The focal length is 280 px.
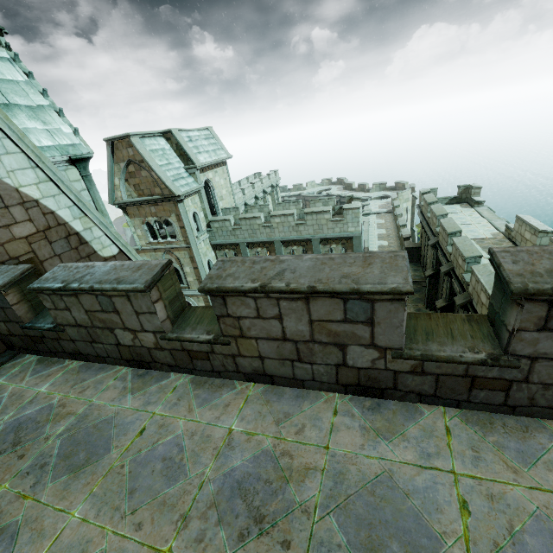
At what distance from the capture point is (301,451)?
306 cm

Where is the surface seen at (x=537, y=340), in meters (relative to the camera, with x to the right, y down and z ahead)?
(2.41, 0.59, 2.55)

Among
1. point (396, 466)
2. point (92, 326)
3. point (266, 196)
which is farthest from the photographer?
point (266, 196)

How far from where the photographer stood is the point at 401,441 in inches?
117

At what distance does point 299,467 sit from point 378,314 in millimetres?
1819

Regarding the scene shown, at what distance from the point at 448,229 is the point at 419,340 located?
13840 mm

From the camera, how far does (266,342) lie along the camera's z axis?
357cm

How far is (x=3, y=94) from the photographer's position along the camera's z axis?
686 centimetres

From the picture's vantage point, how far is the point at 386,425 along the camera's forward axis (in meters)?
3.16

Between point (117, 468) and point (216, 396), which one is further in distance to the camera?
point (216, 396)

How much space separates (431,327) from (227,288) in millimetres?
2418

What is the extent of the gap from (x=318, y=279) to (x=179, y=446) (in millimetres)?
2622

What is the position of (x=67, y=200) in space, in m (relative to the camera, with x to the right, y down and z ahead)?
(-5.32, -1.95, 7.04)

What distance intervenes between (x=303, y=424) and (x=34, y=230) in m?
7.18

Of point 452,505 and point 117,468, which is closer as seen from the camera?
point 452,505

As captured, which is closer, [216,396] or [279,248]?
[216,396]

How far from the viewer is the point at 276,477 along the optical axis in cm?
287

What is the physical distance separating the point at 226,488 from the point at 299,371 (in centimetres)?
147

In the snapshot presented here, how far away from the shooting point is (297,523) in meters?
2.50

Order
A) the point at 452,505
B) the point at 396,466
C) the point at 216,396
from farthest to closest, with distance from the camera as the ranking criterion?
the point at 216,396, the point at 396,466, the point at 452,505

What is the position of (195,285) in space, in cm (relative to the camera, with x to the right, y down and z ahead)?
(-727, 82, 2488)

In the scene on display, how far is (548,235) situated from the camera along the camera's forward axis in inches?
491

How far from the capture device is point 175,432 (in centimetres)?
353
